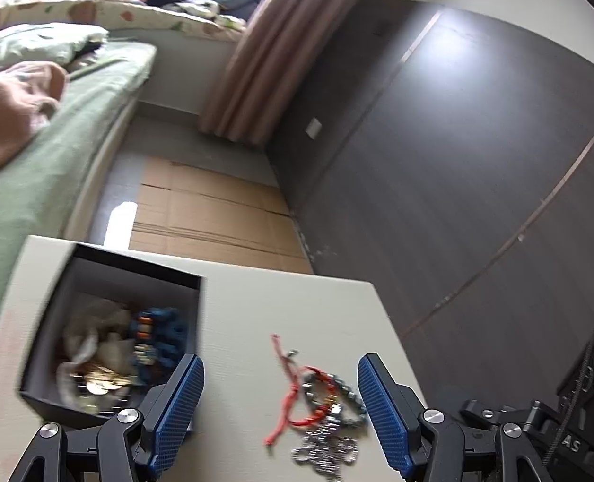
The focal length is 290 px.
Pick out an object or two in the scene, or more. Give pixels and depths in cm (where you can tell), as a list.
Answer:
- red cord bracelet (289,398)
- grey bead bracelet (348,395)
- black box (40,331): 11.3 cm
- dark wall (466,166): 65.7 cm
- white table (258,313): 27.9 cm
- silver chain (327,457)

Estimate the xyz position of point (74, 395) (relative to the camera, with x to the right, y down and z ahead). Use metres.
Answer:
(-0.133, 0.087, 0.117)

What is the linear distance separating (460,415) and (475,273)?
0.57m

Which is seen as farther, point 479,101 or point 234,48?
point 234,48

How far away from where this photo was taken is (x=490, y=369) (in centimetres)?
49.4

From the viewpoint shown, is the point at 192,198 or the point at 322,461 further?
the point at 192,198

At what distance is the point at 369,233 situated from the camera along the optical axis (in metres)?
0.91

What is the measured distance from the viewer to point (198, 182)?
1189mm

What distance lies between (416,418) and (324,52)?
1729 millimetres

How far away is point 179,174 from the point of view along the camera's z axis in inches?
45.59

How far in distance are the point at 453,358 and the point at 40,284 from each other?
760mm

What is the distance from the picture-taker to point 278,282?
1.064 feet

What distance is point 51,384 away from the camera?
0.12 m

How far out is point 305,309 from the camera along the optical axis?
1.030 ft

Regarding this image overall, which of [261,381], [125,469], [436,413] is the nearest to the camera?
[125,469]

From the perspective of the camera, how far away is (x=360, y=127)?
1.05m

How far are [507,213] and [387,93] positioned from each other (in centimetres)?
63.7

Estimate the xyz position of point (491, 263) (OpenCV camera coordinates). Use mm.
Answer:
(449, 35, 564)
